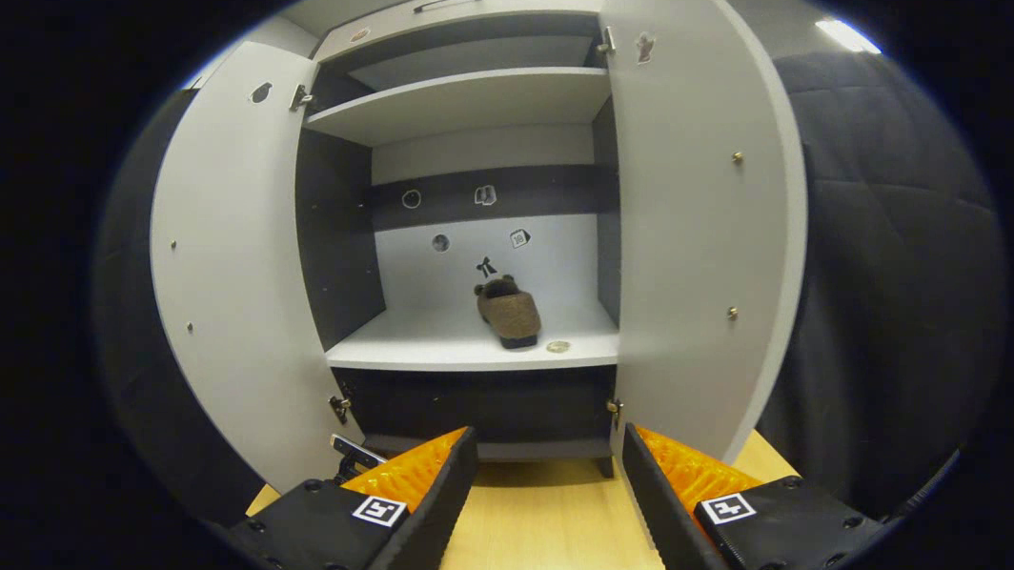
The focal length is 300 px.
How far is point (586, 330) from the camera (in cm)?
49.8
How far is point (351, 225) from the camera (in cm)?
49.6
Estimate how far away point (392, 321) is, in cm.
56.9
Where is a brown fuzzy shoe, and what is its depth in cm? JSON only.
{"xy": [503, 304], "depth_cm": 42.9}
